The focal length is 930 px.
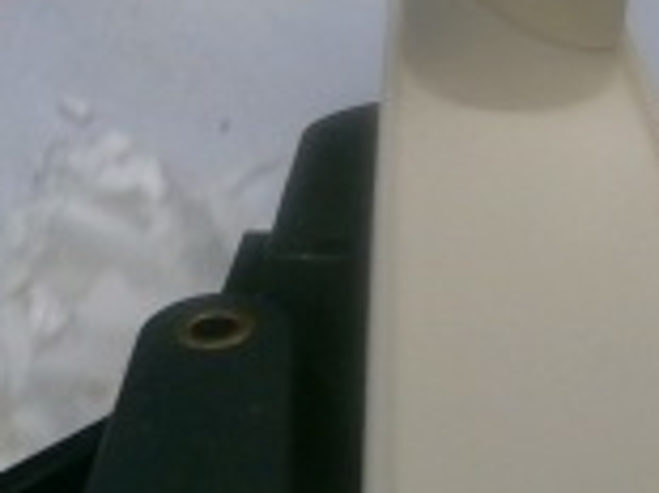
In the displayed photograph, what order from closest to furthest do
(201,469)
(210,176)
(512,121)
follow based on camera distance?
(201,469)
(512,121)
(210,176)

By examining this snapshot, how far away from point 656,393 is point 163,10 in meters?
0.273

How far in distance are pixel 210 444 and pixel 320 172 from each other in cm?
3.9

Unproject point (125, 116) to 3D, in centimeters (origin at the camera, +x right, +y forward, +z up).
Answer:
(-5.9, 27.3, 3.8)

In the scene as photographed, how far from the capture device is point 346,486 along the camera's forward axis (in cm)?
7.6

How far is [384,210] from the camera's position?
3.33 inches

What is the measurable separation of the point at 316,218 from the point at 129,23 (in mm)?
237

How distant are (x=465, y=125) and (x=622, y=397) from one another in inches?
1.32

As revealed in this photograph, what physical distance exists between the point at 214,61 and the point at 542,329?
0.237m

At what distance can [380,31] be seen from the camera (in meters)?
0.316

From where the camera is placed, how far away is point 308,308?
0.083 meters

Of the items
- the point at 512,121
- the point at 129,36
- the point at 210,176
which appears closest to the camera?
the point at 512,121

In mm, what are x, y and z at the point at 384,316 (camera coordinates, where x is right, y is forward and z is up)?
(5, 76, -6)

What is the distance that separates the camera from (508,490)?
0.211ft

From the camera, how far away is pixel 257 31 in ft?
1.013

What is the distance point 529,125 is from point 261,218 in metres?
0.162

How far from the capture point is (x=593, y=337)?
0.073 metres

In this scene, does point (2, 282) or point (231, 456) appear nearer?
point (231, 456)

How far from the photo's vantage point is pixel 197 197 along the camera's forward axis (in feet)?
0.819

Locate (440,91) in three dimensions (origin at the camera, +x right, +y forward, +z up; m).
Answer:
(0.011, 0.094, 0.016)

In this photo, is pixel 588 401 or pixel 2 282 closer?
pixel 588 401

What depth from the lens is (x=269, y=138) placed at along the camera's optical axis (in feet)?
0.892
